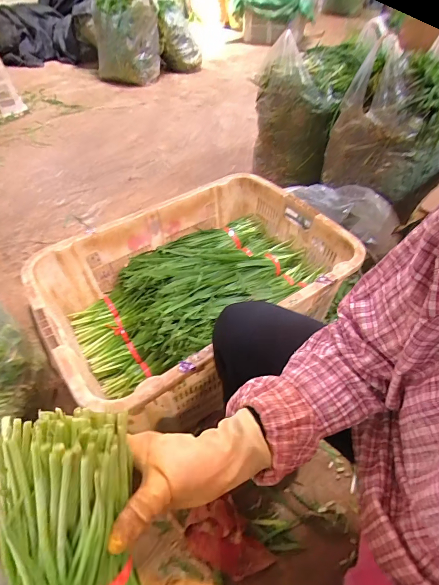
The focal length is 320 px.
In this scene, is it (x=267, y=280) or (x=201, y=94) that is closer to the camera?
(x=267, y=280)

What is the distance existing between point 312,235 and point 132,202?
0.94 metres

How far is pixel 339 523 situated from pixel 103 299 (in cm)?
75.4

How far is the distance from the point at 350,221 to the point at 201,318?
0.72 meters

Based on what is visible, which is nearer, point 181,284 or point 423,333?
point 423,333

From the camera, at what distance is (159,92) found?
2.29 metres

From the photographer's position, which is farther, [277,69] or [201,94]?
[201,94]

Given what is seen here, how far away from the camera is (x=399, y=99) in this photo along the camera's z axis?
2.917ft

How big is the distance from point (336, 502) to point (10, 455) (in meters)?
0.71

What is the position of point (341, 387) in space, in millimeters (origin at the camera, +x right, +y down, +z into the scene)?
(131, 101, 343)

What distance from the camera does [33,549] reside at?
223 mm

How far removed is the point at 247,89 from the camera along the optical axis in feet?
6.60

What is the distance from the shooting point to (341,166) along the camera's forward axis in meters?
1.04

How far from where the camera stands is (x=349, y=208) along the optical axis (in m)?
1.08

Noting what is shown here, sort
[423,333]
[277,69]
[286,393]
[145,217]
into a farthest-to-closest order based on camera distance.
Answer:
[277,69]
[145,217]
[286,393]
[423,333]

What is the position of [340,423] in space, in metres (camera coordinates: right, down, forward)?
(0.129, 0.139, 0.342)

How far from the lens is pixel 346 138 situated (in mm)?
1001

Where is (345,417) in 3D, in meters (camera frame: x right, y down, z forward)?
(0.135, 0.133, 0.342)

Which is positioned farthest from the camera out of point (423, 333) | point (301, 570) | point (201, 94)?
point (201, 94)

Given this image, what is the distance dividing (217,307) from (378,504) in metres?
0.47

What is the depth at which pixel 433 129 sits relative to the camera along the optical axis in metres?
0.93

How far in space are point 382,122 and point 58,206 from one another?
1299 millimetres

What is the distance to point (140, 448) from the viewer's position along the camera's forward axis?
29.3cm
